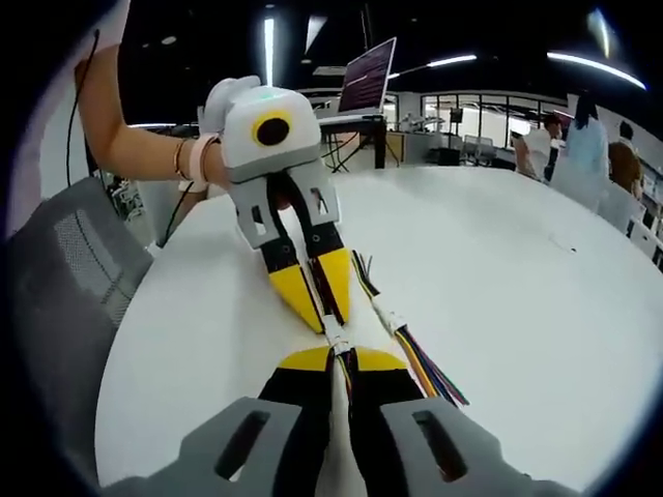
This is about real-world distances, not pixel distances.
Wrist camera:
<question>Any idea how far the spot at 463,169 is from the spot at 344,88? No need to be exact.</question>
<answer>roughly 52 cm</answer>
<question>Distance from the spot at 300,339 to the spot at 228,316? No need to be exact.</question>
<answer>roughly 7 cm</answer>
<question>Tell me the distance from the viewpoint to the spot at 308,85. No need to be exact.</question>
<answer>roughly 444 cm</answer>
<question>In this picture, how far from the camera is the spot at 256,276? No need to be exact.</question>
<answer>roughly 20 cm</answer>
